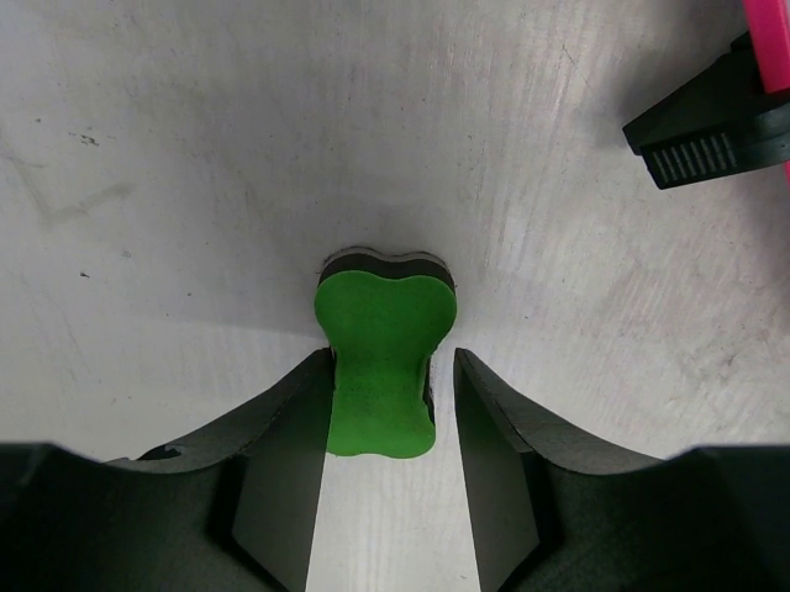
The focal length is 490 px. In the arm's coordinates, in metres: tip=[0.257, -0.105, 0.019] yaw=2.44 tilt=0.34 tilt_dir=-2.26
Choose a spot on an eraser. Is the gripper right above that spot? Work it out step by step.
Eraser: pixel (383, 321)
Going straight down, the gripper lands at: (392, 359)
Error right in the picture: about -0.002 m
Error up in the picture: about 0.019 m
Picture right, in the arm's axes = (cos(yaw), sin(yaw)) = (cos(2.44), sin(2.44)) = (-0.764, 0.645)
Picture up, in the arm's axes = (-sin(yaw), cos(yaw)) = (-0.645, -0.764)
Move = error right * picture right + error up * picture up = -0.002 * (-0.764, 0.645) + 0.019 * (-0.645, -0.764) = (-0.011, -0.016) m
New position = tip + move = (0.257, -0.105) + (-0.011, -0.016) = (0.246, -0.121) m
Distance to move = sqrt((-0.011)^2 + (-0.016)^2) = 0.019 m
Lined up (within 0.02 m)? 0.019 < 0.02, so yes
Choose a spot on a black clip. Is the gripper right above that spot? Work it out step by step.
Black clip: pixel (710, 123)
Going straight down, the gripper lands at: (392, 359)
Error right in the picture: about 0.065 m
Error up in the picture: about 0.073 m
Picture right, in the arm's axes = (cos(yaw), sin(yaw)) = (cos(2.44), sin(2.44)) = (-0.764, 0.645)
Picture up, in the arm's axes = (-sin(yaw), cos(yaw)) = (-0.645, -0.764)
Move = error right * picture right + error up * picture up = 0.065 * (-0.764, 0.645) + 0.073 * (-0.645, -0.764) = (-0.097, -0.014) m
New position = tip + move = (0.257, -0.105) + (-0.097, -0.014) = (0.160, -0.119) m
Distance to move = sqrt((-0.097)^2 + (-0.014)^2) = 0.098 m
Lined up (within 0.02 m)? 0.098 >= 0.02, so no
